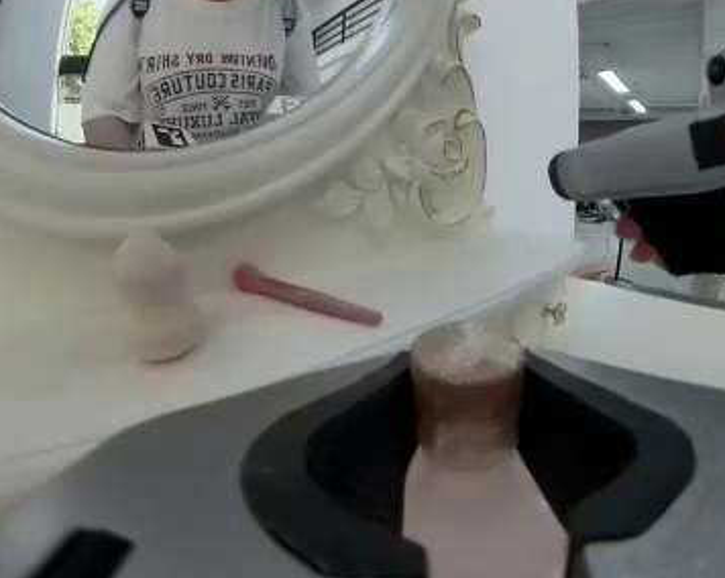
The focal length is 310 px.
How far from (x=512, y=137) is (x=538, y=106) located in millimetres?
125

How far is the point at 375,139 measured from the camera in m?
0.248

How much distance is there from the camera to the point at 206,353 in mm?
163

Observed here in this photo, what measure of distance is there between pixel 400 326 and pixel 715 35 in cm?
397.5

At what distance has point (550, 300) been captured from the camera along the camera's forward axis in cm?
26.3

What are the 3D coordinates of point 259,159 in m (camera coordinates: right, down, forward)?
(-0.071, -0.081, 0.195)

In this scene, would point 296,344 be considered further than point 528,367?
Yes

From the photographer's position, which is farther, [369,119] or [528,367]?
[369,119]

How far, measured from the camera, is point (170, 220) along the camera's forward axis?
0.595 ft

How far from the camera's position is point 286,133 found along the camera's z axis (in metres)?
0.198

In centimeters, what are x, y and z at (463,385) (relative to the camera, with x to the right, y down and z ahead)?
(2.6, 2.8, 8.3)

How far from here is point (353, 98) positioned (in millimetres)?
210

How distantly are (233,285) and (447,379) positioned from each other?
0.612 ft

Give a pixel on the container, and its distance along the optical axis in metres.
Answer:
(469, 397), 0.086 metres

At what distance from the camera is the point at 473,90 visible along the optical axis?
0.941 ft

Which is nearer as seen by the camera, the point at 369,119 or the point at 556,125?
the point at 369,119

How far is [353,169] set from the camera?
9.76 inches

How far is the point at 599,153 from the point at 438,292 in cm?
14.7
